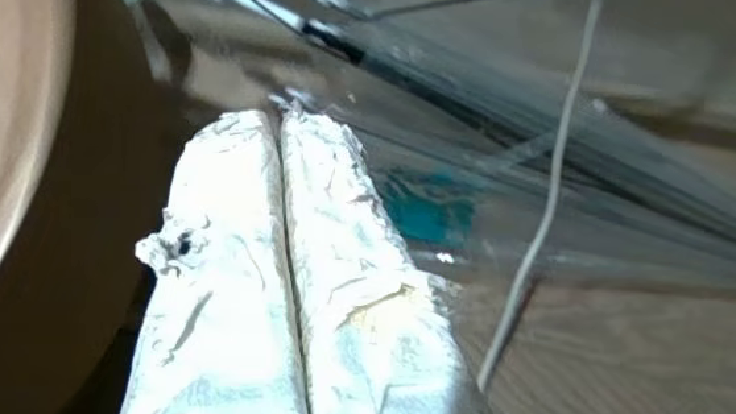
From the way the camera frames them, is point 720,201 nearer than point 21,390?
No

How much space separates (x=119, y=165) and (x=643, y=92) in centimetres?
62.1

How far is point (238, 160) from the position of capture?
103mm

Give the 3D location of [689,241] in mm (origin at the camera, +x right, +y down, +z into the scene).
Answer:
(275, 31, 824)

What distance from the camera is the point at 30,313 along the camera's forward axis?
33.7cm

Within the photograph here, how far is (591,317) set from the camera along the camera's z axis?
0.880m

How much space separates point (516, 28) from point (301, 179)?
0.674 m

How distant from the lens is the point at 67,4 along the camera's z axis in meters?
0.319

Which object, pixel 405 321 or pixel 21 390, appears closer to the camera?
pixel 405 321

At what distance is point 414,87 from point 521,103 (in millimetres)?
87

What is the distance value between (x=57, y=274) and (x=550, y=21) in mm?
510

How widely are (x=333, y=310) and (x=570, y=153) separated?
0.674 meters

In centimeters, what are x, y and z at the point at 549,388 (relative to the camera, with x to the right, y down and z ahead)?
(16.5, 17.4, 87.1)

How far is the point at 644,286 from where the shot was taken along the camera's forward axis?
0.883 metres

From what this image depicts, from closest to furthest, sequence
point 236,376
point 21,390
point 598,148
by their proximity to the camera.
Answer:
1. point 236,376
2. point 21,390
3. point 598,148

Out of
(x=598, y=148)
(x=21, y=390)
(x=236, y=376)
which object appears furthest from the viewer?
(x=598, y=148)

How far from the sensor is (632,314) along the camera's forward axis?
879mm

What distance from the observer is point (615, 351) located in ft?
2.868

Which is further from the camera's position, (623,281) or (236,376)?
(623,281)

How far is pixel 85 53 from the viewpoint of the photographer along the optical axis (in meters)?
0.329

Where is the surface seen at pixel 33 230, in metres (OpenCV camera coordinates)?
(-0.128, 0.009, 0.310)

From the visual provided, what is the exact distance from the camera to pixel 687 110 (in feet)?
2.911

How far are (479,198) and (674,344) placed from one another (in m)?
0.254
